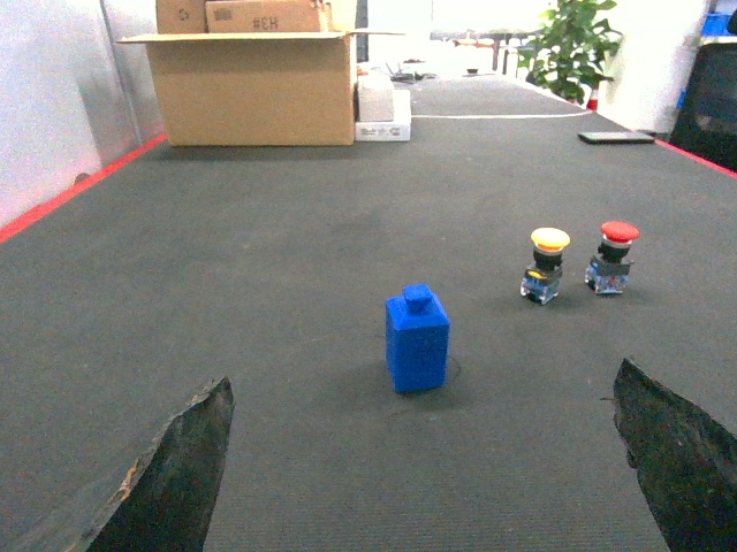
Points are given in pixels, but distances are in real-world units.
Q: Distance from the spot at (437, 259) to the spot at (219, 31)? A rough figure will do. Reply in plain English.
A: The 3D distance between the spot at (219, 31) and the spot at (437, 259) comes to 797 millimetres.
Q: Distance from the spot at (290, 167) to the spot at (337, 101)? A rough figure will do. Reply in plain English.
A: The 3D distance between the spot at (337, 101) and the spot at (290, 167) comes to 214 millimetres.
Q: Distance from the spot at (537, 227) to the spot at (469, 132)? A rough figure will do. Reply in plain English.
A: The 3D distance between the spot at (469, 132) and the spot at (537, 227) comes to 621 millimetres.
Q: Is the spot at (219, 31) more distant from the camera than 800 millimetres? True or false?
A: True.
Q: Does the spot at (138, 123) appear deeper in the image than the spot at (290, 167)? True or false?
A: True.
